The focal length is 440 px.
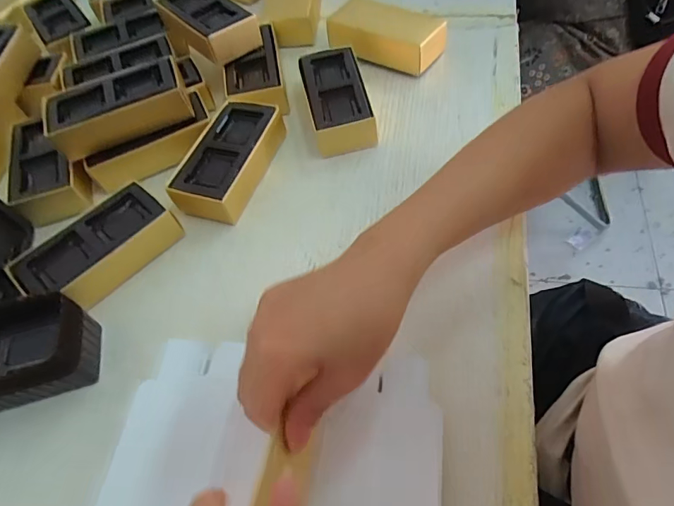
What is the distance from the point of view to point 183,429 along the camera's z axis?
28.4cm

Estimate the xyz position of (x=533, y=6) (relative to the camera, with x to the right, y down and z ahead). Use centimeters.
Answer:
(35.8, -44.5, 79.9)

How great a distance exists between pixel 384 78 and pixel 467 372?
12.49 inches

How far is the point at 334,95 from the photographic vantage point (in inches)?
16.40

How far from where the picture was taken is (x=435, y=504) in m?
0.23

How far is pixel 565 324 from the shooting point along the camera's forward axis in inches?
18.10

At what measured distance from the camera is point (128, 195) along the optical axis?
38.2 centimetres

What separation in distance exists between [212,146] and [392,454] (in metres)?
0.29

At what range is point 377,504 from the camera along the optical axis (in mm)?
233

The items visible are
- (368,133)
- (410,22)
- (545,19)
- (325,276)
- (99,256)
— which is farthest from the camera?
(545,19)

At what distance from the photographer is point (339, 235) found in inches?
14.45

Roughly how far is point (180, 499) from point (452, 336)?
197mm

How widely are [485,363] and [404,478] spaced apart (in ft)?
0.31

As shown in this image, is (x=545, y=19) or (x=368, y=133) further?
(x=545, y=19)

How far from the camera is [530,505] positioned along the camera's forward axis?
0.24 meters

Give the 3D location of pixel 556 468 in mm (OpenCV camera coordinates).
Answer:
(183, 180, 347)

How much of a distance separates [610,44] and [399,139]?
530 millimetres

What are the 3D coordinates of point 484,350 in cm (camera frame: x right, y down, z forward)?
(10.1, 6.6, 29.2)

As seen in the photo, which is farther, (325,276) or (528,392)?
(528,392)

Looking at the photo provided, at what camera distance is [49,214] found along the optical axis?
42.6 cm

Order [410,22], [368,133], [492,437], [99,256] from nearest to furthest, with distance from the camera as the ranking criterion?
[492,437] → [99,256] → [368,133] → [410,22]

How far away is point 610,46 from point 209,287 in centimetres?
73.1
